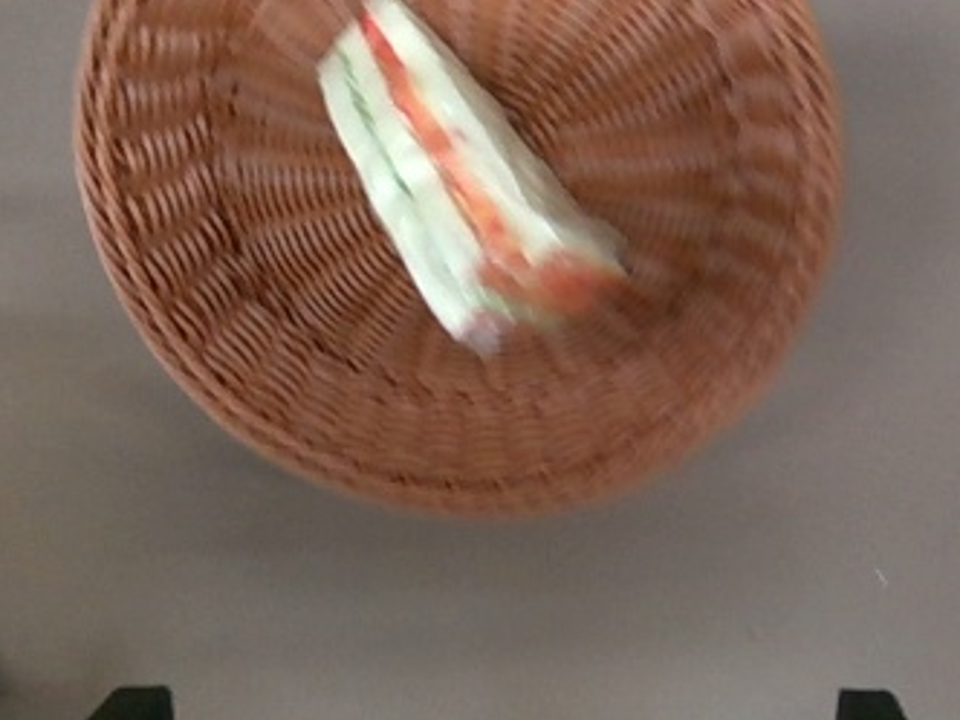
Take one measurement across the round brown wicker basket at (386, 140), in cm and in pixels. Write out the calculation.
True size ≈ 28.8 cm
Endpoints: (76, 140), (837, 140)
Size in the image = 837 − 76 = 761 px
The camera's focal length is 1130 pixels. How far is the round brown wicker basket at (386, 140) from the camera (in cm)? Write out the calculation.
Distance from the camera = focal length × true size / size in the image = 1130 × 28.8 / 761 = 42.8 cm
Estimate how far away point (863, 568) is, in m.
0.57
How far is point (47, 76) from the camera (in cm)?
47.1
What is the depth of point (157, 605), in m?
0.58
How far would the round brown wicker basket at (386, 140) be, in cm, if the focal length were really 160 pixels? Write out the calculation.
Distance from the camera = focal length × true size / size in the image = 160 × 28.8 / 761 = 6.1 cm
